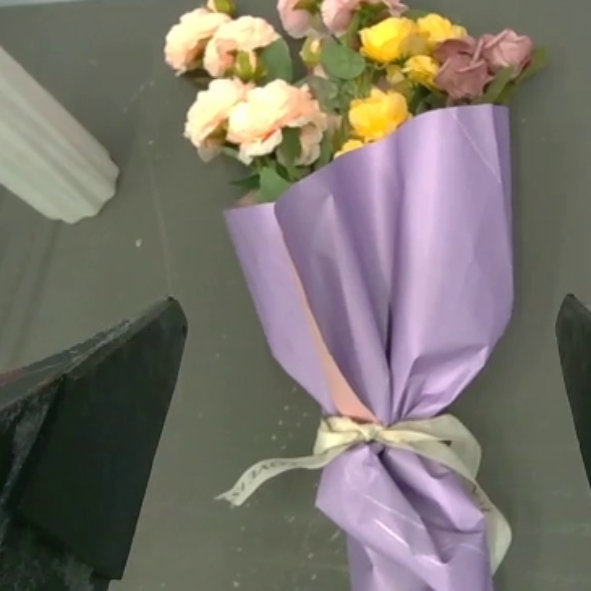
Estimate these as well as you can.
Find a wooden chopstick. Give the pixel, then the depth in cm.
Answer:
No wooden chopstick in view
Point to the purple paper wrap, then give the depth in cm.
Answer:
<402, 271>, 42.5 centimeters
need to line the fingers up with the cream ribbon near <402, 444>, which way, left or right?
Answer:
right
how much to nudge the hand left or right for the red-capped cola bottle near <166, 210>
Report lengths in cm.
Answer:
Red-capped cola bottle not found
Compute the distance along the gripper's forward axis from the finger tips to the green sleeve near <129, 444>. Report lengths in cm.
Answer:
Not in this picture
